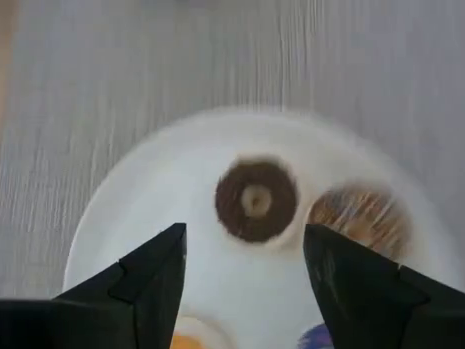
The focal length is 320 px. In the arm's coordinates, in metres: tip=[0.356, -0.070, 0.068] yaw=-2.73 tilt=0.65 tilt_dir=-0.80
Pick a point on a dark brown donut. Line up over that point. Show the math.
Dark brown donut: pixel (256, 201)
Spot straight below the gripper: (259, 249)
Error right in the image: about 0.000 m
Error up in the image: about 0.025 m
Image right, in the arm's axes = (cos(yaw), sin(yaw)) = (cos(-2.73), sin(-2.73)) = (-0.916, -0.400)
Image up, in the arm's axes = (-sin(yaw), cos(yaw)) = (0.400, -0.916)
Move = error right * image right + error up * image up = 0.000 * (-0.916, -0.400) + 0.025 * (0.400, -0.916) = (0.010, -0.023) m
Target = tip + move = (0.356, -0.070) + (0.010, -0.023) = (0.366, -0.093) m
Distance to move = sqrt(0.010^2 + (-0.023)^2) = 0.025 m
Lined up before moving (within 0.02 m)? 0.025 >= 0.02, so no
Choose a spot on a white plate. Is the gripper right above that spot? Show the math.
White plate: pixel (144, 199)
Spot straight below the gripper: (259, 249)
Error right in the image: about -0.066 m
Error up in the image: about 0.031 m
Image right, in the arm's axes = (cos(yaw), sin(yaw)) = (cos(-2.73), sin(-2.73)) = (-0.916, -0.400)
Image up, in the arm's axes = (-sin(yaw), cos(yaw)) = (0.400, -0.916)
Move = error right * image right + error up * image up = -0.066 * (-0.916, -0.400) + 0.031 * (0.400, -0.916) = (0.073, -0.002) m
Target = tip + move = (0.356, -0.070) + (0.073, -0.002) = (0.429, -0.072) m
Distance to move = sqrt(0.073^2 + (-0.002)^2) = 0.073 m
Lined up (within 0.02 m)? 0.073 >= 0.02, so no
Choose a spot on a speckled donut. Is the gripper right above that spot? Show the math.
Speckled donut: pixel (360, 220)
Spot straight below the gripper: (259, 249)
Error right in the image: about 0.047 m
Error up in the image: about 0.011 m
Image right, in the arm's axes = (cos(yaw), sin(yaw)) = (cos(-2.73), sin(-2.73)) = (-0.916, -0.400)
Image up, in the arm's axes = (-sin(yaw), cos(yaw)) = (0.400, -0.916)
Move = error right * image right + error up * image up = 0.047 * (-0.916, -0.400) + 0.011 * (0.400, -0.916) = (-0.039, -0.029) m
Target = tip + move = (0.356, -0.070) + (-0.039, -0.029) = (0.317, -0.099) m
Distance to move = sqrt((-0.039)^2 + (-0.029)^2) = 0.049 m
Lined up (within 0.02 m)? 0.049 >= 0.02, so no
